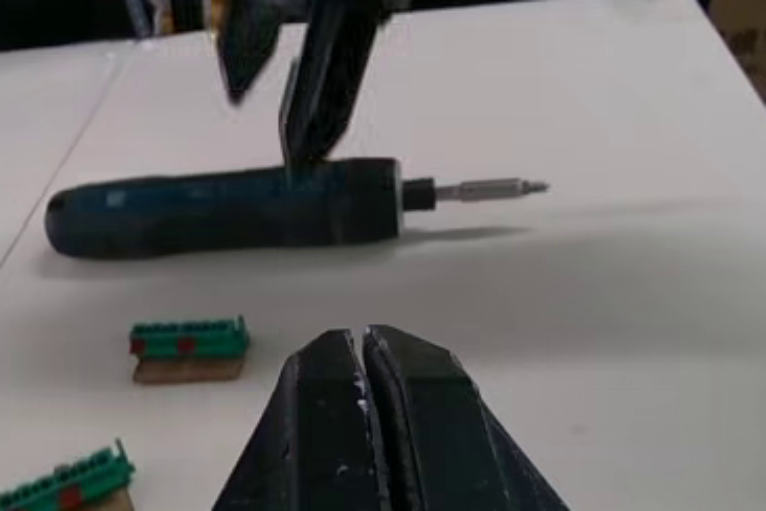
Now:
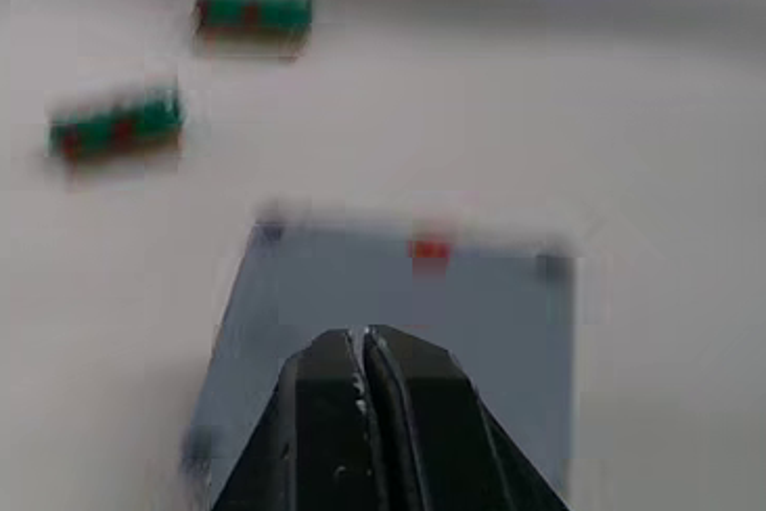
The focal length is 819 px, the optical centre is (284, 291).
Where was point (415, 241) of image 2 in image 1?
out of view
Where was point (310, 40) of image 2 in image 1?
[245, 376]
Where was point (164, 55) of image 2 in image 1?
[102, 414]
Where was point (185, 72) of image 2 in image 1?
[126, 427]
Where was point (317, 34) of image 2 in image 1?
[250, 368]
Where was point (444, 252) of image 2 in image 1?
out of view
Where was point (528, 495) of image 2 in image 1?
on the gripper
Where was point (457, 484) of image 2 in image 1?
on the gripper
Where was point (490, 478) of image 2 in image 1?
on the gripper
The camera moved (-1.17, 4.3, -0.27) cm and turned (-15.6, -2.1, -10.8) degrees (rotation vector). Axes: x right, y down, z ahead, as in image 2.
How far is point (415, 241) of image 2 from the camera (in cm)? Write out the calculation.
Same point in image 1: out of view, so can't triangulate
Estimated depth ≈ 18.7 cm
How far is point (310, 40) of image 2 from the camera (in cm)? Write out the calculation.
Same point in image 1: (245, 376)
Lens distortion: small
Corrected for the turn = (245, 376) rotated by (15.6, 2.1, 10.8) degrees = (281, 147)
Parallax in y = 147 − 40 = 107 px
Pixels from centre = 147 − 291 = -144 px
Depth = (focal length × move down − pixels from centre × move ahead) / parallax = (819 × 4.3 − (-144) × (-0.27)) / 107 = (3521.7 − 38.88) / 107 = 3482.82 / 107 = 32.5 cm
